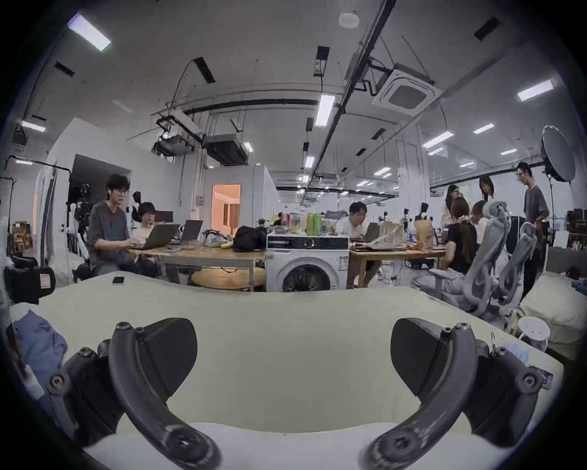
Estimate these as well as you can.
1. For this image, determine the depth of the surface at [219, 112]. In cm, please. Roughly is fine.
Roughly 495 cm
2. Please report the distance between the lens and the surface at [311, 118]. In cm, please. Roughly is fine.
Roughly 580 cm
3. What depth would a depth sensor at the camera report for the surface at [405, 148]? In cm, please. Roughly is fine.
Roughly 518 cm
